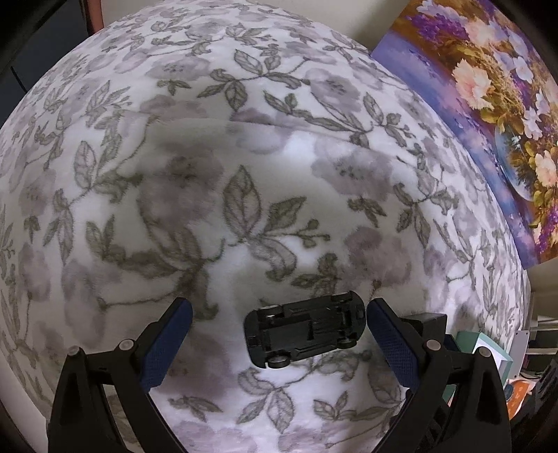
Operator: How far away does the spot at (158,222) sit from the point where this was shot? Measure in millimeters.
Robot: 122 mm.
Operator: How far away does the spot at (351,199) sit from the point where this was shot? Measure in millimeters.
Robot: 155 mm.
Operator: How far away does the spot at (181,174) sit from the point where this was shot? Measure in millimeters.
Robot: 131 mm.
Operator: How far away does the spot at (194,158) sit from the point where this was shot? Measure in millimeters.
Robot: 134 mm.
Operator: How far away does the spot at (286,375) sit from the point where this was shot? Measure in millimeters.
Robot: 122 mm.
